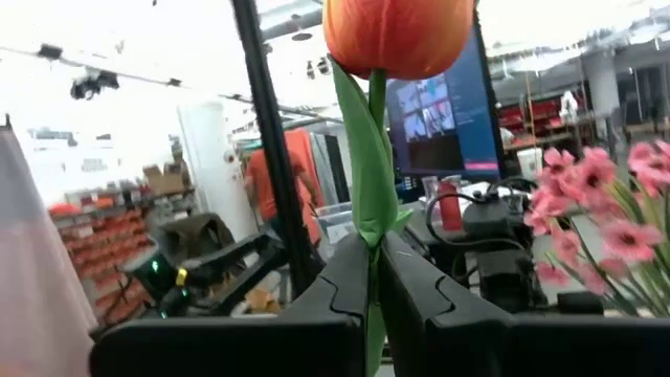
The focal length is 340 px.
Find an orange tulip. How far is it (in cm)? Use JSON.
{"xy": [399, 36], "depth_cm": 9.0}
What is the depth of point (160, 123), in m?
3.792
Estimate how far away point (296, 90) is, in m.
4.377
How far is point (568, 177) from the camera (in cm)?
28.6
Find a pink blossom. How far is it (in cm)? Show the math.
Pixel: (631, 239)
Endpoints: (627, 260), (635, 223)
Size in the image = sqrt((635 - 627)^2 + (260 - 223)^2) = 38 px
Physical size ≈ 2.9 cm
Distance from the camera = focal length * physical size / size in the image = 340 * 2.9 / 38 = 25.9 cm
